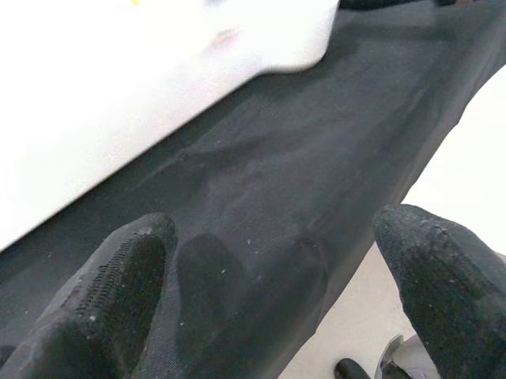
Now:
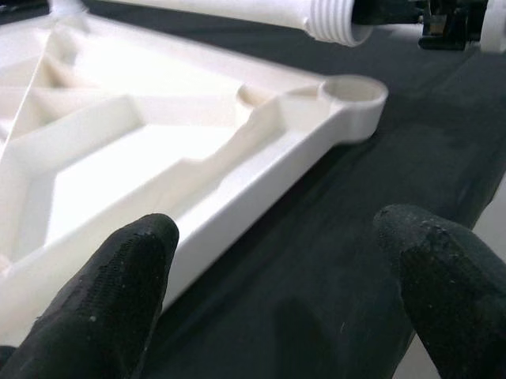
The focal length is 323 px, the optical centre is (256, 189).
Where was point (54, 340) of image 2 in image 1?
on the gripper
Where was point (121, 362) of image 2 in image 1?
on the gripper
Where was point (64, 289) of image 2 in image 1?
on the gripper
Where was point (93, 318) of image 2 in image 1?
on the gripper
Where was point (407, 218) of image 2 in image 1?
on the gripper
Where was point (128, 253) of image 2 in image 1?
on the gripper
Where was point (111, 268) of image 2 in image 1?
on the gripper
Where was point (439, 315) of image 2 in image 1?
on the gripper
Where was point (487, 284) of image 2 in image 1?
on the gripper
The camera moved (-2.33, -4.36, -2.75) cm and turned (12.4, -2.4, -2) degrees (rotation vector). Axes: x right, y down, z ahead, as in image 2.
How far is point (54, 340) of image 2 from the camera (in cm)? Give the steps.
Match in image 1: it moves with the camera, so can't triangulate
Depth ≈ 5.5 cm
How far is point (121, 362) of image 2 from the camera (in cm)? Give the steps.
Match in image 1: it moves with the camera, so can't triangulate
Depth ≈ 6.1 cm
